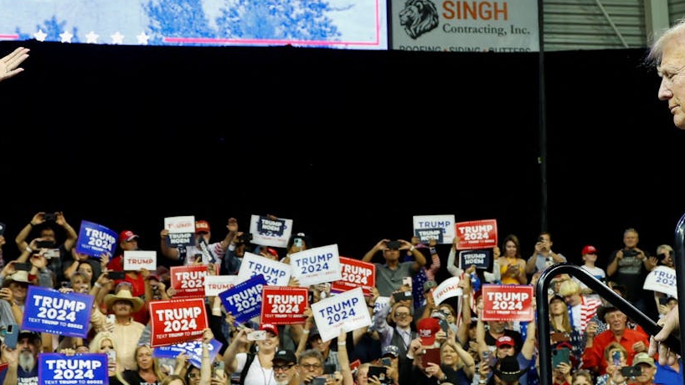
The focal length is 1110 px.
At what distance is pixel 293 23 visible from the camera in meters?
9.87

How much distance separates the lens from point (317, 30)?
32.6ft

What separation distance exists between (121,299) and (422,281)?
285cm

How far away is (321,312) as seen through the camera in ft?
22.8

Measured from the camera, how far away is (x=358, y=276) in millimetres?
8119

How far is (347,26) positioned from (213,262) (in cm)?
245

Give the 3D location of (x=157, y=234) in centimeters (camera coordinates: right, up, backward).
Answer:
(-189, -43, -1135)

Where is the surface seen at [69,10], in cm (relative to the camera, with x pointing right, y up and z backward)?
(-236, 158, -954)

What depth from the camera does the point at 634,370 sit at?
697 centimetres

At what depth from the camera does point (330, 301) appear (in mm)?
6940

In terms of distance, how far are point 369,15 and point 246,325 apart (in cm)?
351

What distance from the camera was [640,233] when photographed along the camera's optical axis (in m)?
11.8

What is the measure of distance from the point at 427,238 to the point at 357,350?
2.06 m

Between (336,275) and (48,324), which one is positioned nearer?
(48,324)

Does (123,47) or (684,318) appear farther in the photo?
(123,47)

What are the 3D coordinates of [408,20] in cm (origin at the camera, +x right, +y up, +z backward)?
(61, 159, -1021)

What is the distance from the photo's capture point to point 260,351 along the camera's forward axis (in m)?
6.90

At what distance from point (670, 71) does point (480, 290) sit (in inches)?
265

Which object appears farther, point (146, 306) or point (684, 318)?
point (146, 306)

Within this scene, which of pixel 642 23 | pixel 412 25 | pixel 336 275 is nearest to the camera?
pixel 336 275

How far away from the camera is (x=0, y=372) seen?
21.3 ft

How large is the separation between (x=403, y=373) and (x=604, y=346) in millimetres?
1478

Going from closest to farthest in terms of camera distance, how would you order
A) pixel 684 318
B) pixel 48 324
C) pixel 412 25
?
pixel 684 318, pixel 48 324, pixel 412 25
